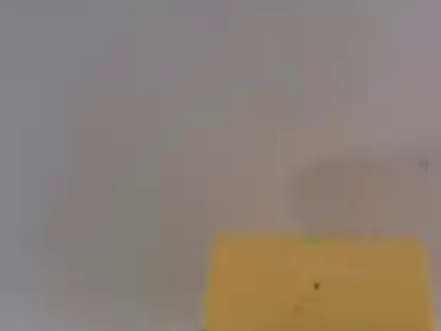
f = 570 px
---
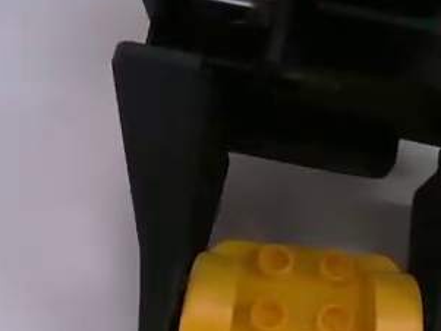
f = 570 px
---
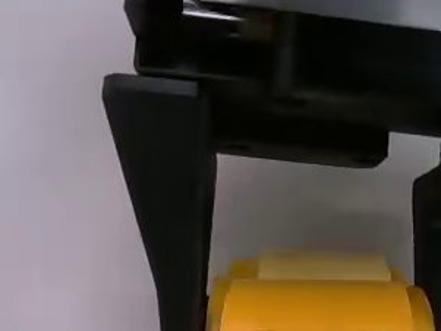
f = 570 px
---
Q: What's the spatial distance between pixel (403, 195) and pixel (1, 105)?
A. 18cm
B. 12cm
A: A. 18cm
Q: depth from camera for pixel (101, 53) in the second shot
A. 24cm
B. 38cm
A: A. 24cm
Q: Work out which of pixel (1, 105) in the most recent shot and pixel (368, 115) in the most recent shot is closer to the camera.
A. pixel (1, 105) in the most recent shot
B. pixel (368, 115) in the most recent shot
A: B. pixel (368, 115) in the most recent shot
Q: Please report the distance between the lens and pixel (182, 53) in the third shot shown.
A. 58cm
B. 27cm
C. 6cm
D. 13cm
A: D. 13cm
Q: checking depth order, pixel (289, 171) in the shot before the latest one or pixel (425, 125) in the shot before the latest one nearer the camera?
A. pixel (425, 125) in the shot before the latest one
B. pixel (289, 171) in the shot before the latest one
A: A. pixel (425, 125) in the shot before the latest one
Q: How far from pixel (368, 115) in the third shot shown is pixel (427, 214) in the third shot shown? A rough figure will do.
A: 5cm.
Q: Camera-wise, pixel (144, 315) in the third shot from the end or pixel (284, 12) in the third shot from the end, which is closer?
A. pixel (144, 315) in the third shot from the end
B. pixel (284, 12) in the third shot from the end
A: B. pixel (284, 12) in the third shot from the end
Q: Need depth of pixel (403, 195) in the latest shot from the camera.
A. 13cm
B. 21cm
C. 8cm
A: B. 21cm
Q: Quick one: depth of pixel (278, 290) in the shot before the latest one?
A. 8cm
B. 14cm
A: B. 14cm
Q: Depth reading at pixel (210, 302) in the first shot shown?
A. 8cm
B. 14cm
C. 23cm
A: A. 8cm
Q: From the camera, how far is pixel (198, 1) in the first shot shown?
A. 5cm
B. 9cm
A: B. 9cm
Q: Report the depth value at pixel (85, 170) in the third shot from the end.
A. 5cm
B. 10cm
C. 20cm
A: B. 10cm
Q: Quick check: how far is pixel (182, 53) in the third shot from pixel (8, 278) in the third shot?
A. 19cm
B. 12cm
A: B. 12cm
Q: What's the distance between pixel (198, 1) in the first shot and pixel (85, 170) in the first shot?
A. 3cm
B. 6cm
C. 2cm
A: A. 3cm
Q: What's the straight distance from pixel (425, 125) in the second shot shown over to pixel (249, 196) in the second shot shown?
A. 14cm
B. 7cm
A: B. 7cm
